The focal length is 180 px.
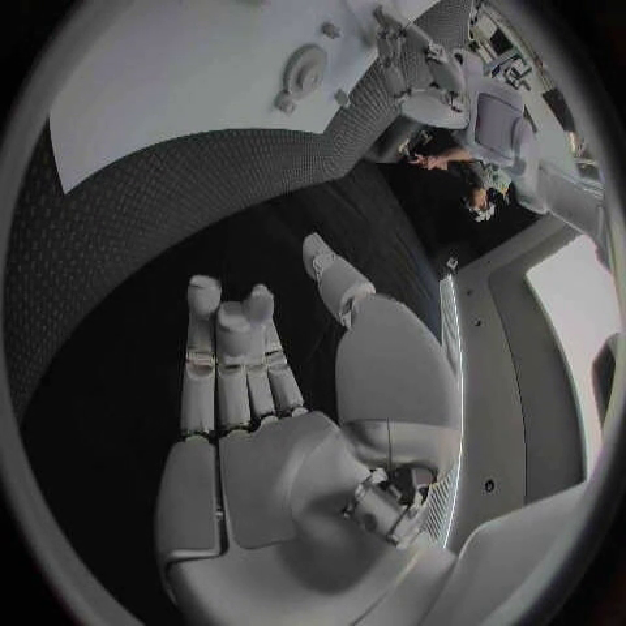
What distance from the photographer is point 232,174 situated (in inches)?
8.46

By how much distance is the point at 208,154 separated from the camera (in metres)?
0.152

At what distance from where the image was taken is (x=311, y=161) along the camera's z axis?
369 millimetres

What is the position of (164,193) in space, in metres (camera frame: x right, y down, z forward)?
(-0.162, -0.107, 0.140)

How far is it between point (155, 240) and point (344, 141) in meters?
0.486

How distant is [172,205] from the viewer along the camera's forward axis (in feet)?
0.534

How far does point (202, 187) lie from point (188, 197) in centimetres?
2.2

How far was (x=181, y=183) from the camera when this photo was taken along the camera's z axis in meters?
0.151

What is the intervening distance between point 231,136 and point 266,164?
11.2cm

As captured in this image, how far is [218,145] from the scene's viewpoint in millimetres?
154

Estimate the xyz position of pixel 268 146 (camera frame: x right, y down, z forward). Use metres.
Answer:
(-0.064, -0.207, 0.223)

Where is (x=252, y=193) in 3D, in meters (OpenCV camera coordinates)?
(-0.109, -0.183, 0.299)

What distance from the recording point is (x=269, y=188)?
33.2cm

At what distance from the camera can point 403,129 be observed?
934 millimetres

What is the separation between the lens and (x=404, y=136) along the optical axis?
985mm

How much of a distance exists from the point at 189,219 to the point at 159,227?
0.051m
